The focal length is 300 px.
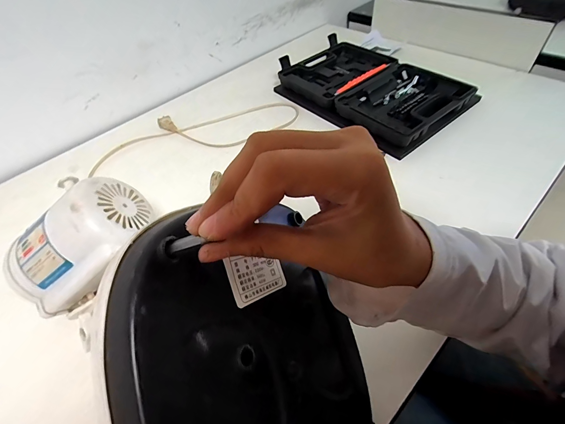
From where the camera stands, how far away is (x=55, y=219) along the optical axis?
0.944ft

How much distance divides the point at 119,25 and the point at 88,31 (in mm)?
55

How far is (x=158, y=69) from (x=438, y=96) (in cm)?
57.4

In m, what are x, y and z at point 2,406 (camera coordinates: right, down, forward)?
(-0.301, 0.209, 0.320)

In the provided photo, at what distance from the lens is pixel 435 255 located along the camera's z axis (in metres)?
0.176

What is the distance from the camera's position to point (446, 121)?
1.697ft

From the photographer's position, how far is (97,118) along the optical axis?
0.615 meters

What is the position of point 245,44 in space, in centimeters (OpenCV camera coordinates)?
(-9.6, -42.7, 75.9)

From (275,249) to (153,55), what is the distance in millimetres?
656

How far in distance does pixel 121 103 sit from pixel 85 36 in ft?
0.419

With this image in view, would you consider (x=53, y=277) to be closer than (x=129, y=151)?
Yes

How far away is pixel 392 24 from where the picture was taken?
806mm

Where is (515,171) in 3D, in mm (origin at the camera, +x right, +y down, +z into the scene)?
(552, -97, 702)

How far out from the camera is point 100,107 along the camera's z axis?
61.1 cm

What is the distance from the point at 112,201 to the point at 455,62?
2.676 ft

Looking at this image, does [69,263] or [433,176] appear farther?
[433,176]

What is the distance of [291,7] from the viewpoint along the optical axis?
79.9 centimetres

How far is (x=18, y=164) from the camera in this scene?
1.897ft

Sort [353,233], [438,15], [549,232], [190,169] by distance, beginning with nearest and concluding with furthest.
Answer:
1. [353,233]
2. [190,169]
3. [438,15]
4. [549,232]

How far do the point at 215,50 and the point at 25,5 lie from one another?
34.9cm

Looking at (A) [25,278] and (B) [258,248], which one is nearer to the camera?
(B) [258,248]

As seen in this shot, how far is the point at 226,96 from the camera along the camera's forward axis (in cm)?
66.9

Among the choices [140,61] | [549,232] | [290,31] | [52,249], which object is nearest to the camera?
[52,249]
